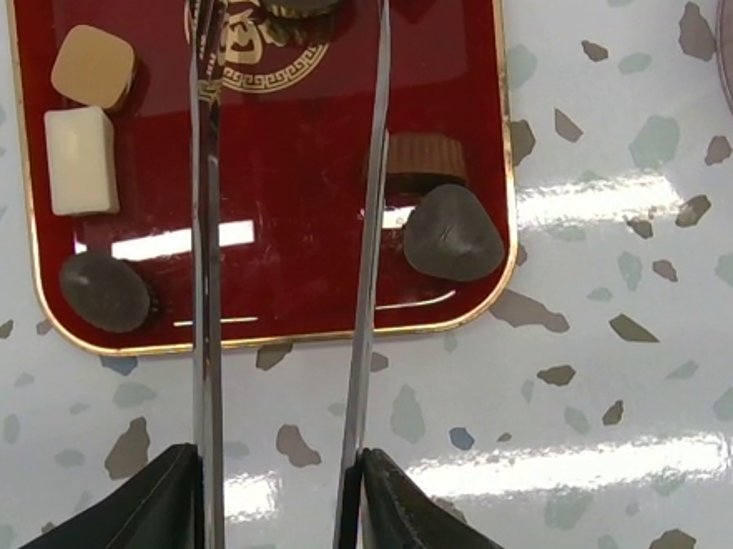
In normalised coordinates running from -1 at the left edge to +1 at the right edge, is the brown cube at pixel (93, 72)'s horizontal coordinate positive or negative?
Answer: negative
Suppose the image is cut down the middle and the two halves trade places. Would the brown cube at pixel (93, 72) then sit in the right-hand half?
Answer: yes
